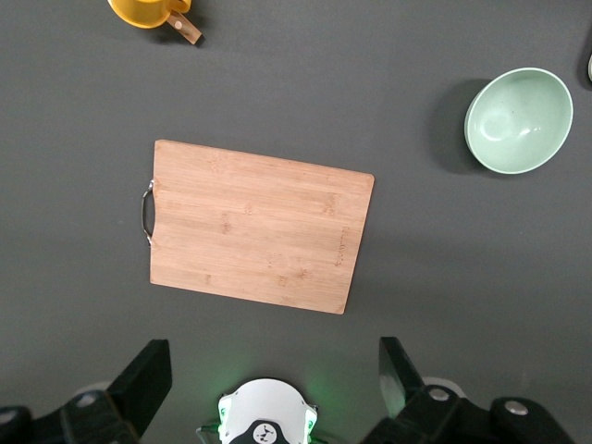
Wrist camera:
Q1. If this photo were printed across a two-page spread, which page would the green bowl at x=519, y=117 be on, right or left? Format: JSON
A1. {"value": "right"}

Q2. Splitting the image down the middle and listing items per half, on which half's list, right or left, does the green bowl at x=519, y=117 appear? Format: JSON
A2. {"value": "right"}

